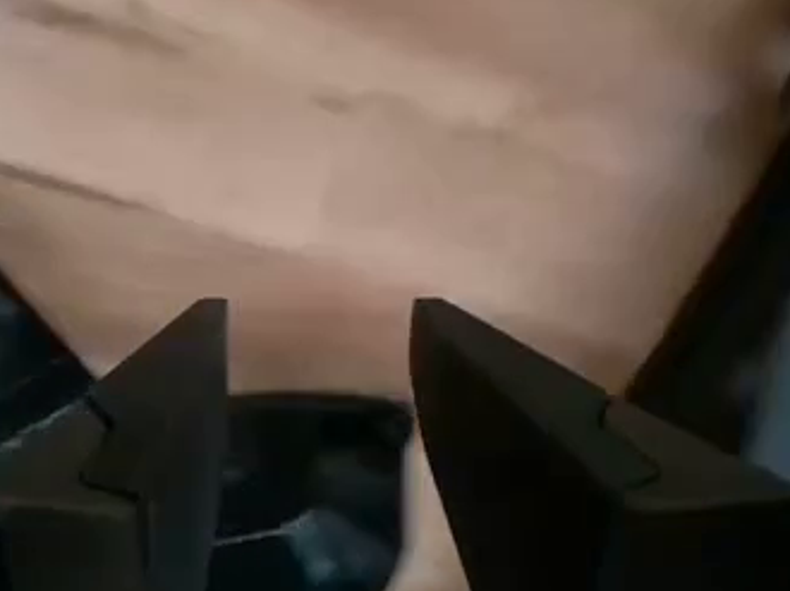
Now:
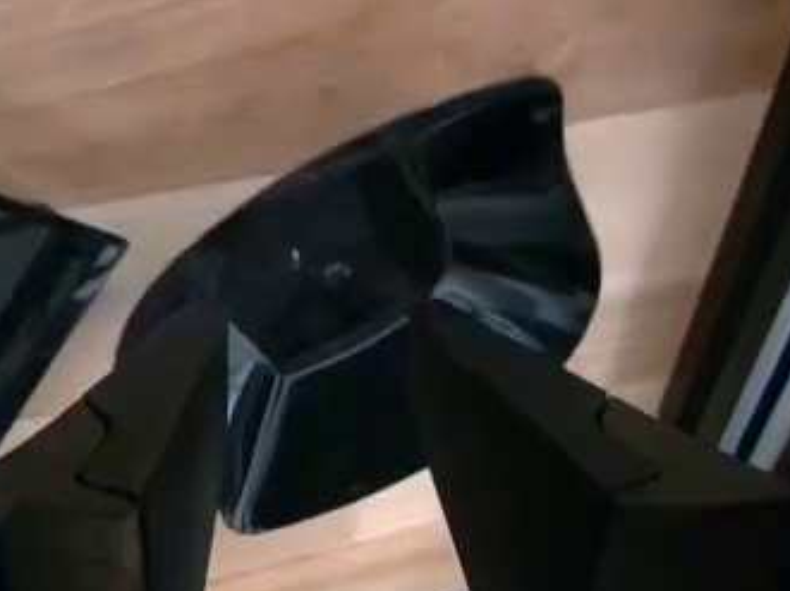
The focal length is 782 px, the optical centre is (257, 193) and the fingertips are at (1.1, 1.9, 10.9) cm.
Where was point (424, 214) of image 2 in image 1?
[304, 459]
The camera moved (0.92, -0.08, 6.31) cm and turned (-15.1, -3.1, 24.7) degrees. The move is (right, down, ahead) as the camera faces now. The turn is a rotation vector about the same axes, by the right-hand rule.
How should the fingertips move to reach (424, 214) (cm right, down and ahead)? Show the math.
Match in image 1: (304, 459)
Lens distortion: small, but the shift is too small to rely on once the turn is undone
Depth by eye ≈ 14.9 cm
Right of the camera = (x - centre x) * depth / focal length = (424 - 257) * 14.9 / 782 = 3.2 cm
Down from the camera = (y - centre y) * depth / focal length = (214 - 193) * 14.9 / 782 = 0.4 cm
Offset = (right, down, depth) - fingertips = (3.2, 0.4, 14.9) - (1.1, 1.9, 10.9) = (2.1, -1.5, 4.0) cm
If I closed now, would that point be between the fingertips? no
